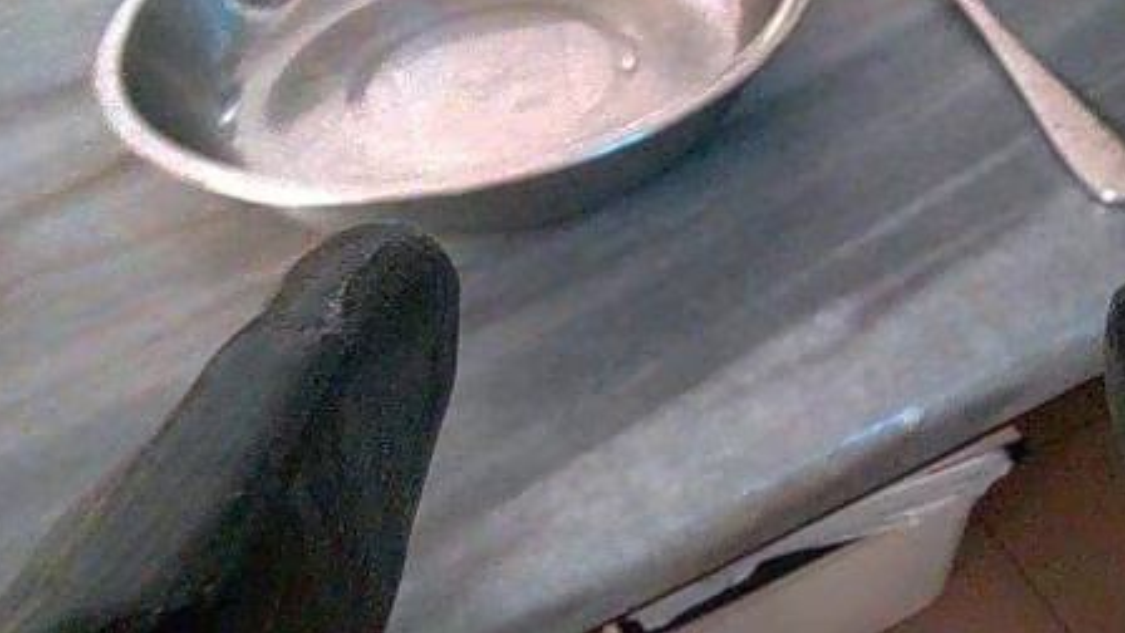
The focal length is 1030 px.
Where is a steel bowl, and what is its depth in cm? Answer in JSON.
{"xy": [478, 33], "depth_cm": 26.4}
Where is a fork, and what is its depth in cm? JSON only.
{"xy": [1113, 164], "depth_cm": 21.2}
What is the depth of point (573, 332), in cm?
19.3
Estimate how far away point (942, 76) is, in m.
0.240
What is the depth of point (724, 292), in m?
0.198
